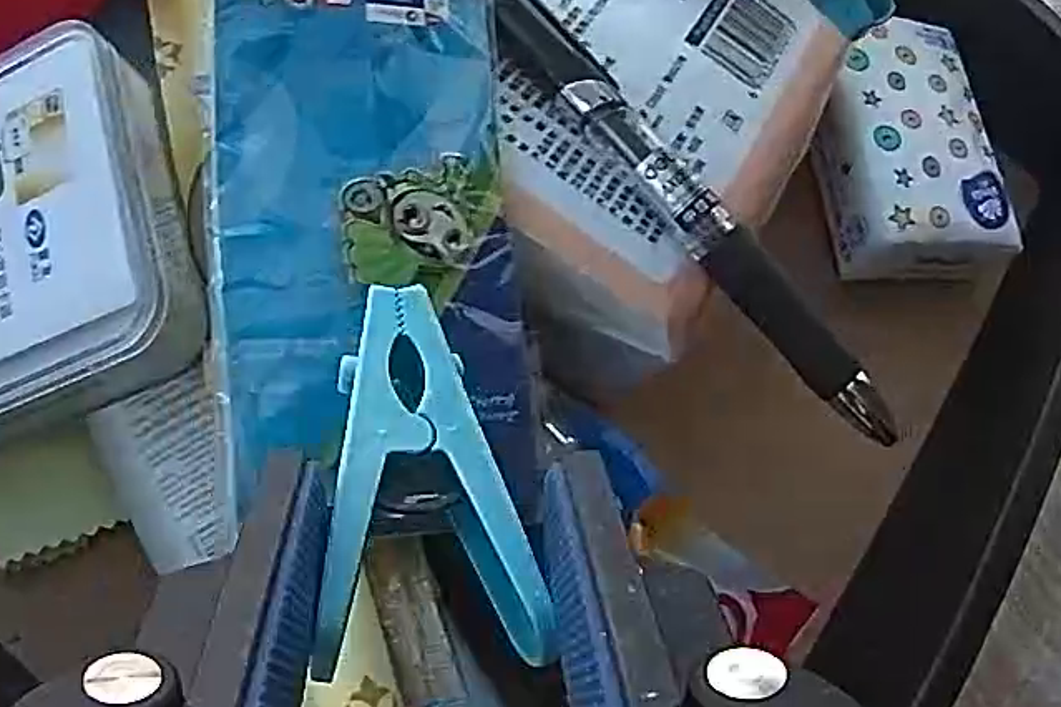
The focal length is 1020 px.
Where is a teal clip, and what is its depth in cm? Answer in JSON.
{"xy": [402, 336], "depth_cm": 13.0}
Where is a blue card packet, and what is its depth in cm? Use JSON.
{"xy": [356, 82], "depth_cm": 18.5}
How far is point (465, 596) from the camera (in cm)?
18.0
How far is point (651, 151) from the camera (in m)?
0.199
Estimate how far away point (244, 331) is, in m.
0.163
